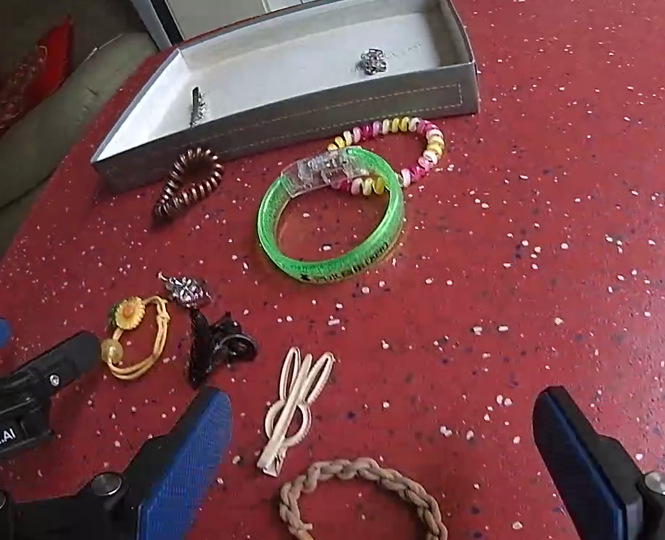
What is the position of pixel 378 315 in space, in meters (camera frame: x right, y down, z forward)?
(0.020, 0.020, 0.190)

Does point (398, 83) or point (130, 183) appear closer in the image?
point (398, 83)

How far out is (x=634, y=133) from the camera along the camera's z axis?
0.683ft

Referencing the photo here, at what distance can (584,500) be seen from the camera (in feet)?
0.24

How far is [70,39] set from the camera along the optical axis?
119.1 cm

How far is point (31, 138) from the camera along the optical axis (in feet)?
3.03

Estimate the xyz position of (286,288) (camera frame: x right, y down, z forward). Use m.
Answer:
(-0.022, 0.009, 0.216)

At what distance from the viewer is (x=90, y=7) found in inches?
46.23

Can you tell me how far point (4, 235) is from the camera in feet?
3.71

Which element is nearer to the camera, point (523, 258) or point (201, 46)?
point (523, 258)

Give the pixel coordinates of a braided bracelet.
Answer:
(364, 530)

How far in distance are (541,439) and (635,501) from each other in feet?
0.14

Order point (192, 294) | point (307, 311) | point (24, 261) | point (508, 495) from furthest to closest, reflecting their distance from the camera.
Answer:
1. point (24, 261)
2. point (192, 294)
3. point (307, 311)
4. point (508, 495)

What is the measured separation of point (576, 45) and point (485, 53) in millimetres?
78

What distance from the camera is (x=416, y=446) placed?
151 millimetres

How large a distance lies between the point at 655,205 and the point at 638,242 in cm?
2.9

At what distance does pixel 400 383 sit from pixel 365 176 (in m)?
0.12

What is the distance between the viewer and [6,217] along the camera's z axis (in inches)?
42.58
